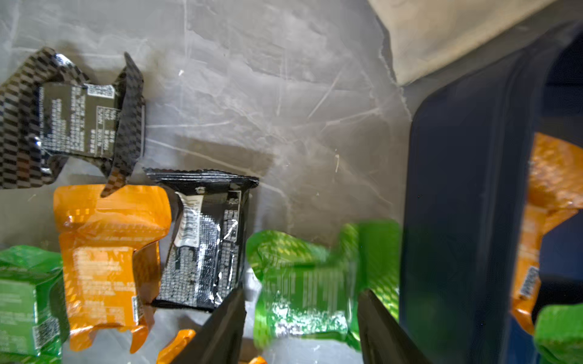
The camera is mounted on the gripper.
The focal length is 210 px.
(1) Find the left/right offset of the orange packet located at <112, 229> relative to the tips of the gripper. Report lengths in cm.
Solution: 10.3 left
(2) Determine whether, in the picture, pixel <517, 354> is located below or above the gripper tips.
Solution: below
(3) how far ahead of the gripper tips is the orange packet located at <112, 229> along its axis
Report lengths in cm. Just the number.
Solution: 2.8
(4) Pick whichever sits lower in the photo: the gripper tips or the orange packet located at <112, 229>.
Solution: the gripper tips
